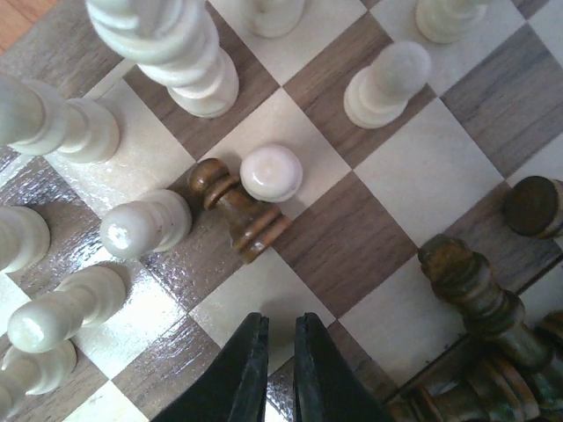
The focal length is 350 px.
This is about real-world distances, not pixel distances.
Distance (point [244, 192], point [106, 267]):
2 inches
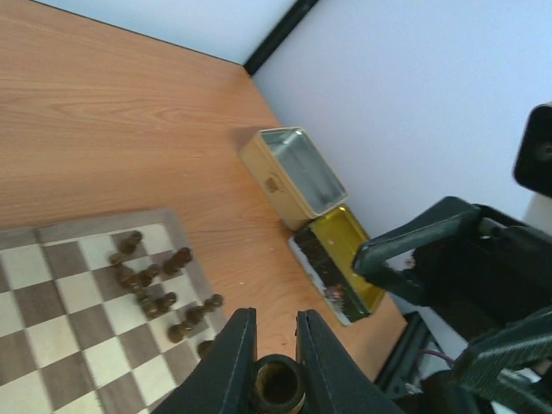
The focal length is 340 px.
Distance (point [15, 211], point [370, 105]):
26 inches
